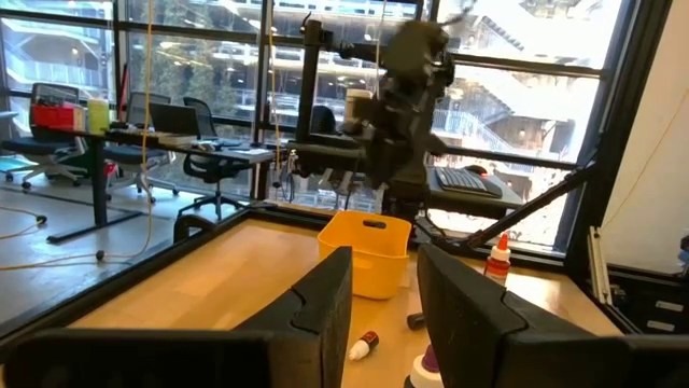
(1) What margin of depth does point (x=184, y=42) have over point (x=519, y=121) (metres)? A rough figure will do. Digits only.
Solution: 0.5
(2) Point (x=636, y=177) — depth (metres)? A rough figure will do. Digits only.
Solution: 2.3
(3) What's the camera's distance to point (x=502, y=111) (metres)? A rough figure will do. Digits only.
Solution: 2.8
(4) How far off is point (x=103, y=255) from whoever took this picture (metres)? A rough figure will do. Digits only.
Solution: 2.2
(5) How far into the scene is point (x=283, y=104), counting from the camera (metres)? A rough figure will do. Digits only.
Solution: 3.1
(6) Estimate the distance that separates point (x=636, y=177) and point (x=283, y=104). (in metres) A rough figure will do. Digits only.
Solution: 2.7
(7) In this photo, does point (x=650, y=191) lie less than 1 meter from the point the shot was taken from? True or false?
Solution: false
